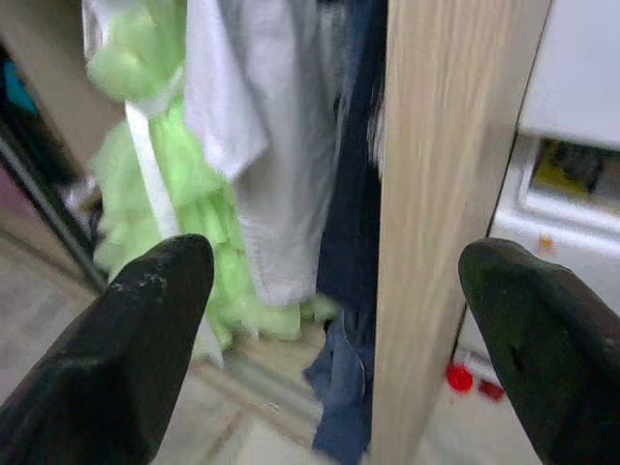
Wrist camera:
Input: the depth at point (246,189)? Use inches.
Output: 19.0 in.
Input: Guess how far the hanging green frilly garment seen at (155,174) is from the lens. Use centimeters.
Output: 53.4 cm.
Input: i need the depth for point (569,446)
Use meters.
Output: 0.062 m.
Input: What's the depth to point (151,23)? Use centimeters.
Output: 47.3 cm.
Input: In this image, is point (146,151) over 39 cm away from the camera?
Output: Yes.
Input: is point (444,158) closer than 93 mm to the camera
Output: No.
